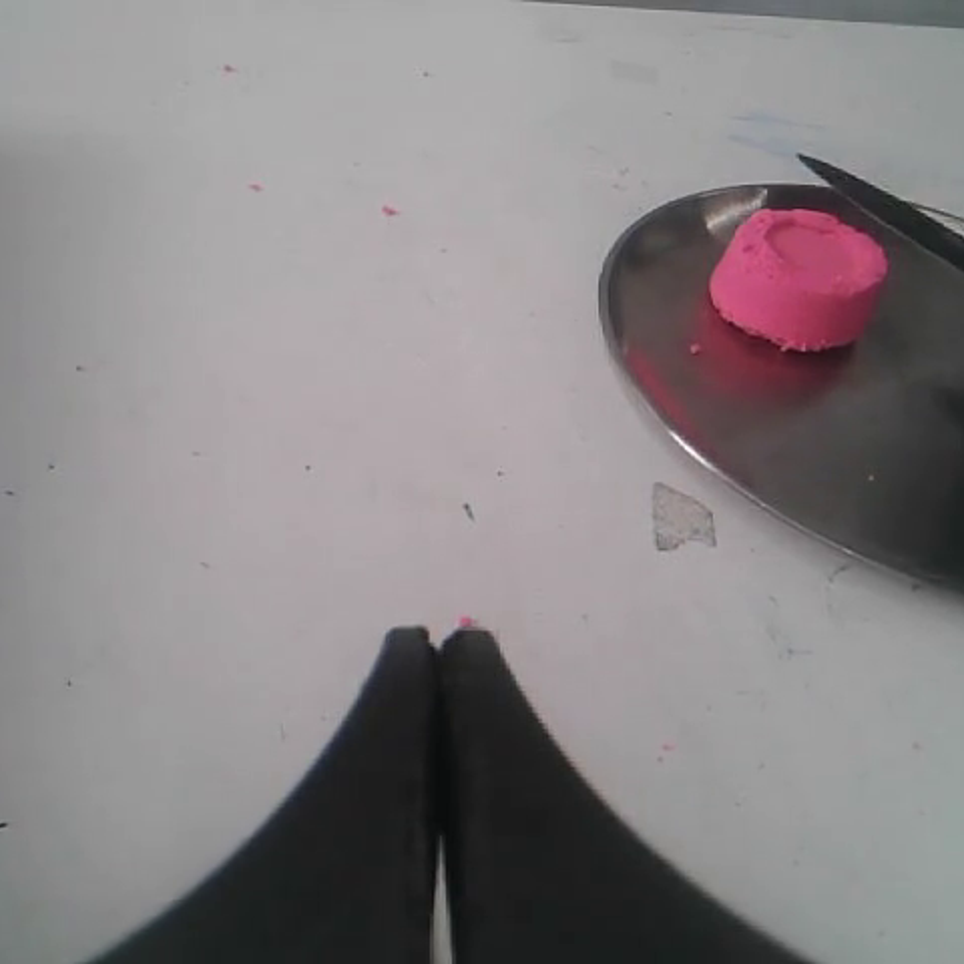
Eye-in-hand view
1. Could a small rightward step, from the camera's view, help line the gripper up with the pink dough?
yes
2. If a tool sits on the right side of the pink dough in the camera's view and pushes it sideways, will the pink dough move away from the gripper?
no
